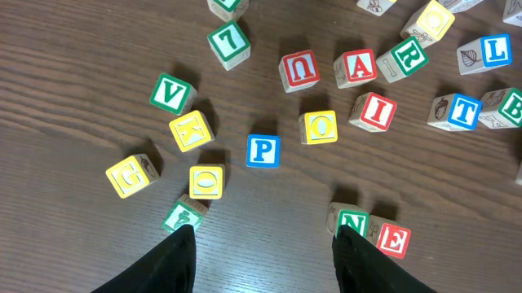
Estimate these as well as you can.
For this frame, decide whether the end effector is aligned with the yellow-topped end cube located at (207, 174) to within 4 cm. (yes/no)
No.

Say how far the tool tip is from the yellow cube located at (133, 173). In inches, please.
It measures 7.3 in.

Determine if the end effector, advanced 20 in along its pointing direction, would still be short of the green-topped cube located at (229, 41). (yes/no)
No.

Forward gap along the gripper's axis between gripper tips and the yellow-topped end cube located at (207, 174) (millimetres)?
The yellow-topped end cube located at (207, 174) is 136 mm ahead.

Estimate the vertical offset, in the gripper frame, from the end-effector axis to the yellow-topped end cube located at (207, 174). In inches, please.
For the arm to point straight at the yellow-topped end cube located at (207, 174), its up/down shift in the end effector's frame is 2.3 in down.

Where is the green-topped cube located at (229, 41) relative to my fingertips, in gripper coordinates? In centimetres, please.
The fingertips will meet the green-topped cube located at (229, 41) after a gripper-frame move of 3.0 cm to the left, 5.2 cm up and 18.8 cm forward.

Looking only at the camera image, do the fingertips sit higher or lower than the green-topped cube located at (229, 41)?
In the camera image, the fingertips appear lower than the green-topped cube located at (229, 41).

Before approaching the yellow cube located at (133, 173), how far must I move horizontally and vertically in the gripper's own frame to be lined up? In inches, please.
The sideways and vertical offset from the gripper's axis to the yellow cube located at (133, 173) is 4.6 in to the left and 2.2 in down.

